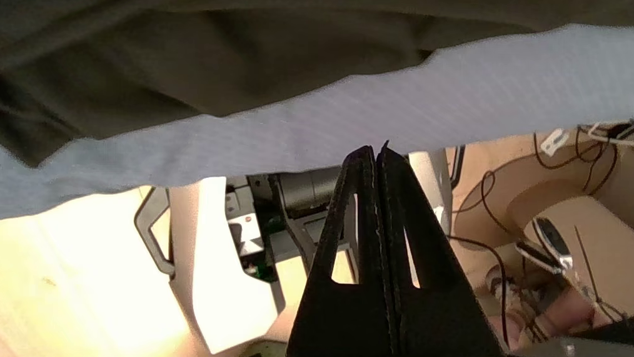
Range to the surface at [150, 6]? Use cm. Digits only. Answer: 13.2
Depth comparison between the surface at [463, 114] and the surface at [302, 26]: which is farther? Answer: surface at [463, 114]
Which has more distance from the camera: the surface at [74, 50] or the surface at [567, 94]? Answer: surface at [567, 94]
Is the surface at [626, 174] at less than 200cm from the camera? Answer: Yes.
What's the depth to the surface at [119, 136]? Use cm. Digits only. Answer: 17.9
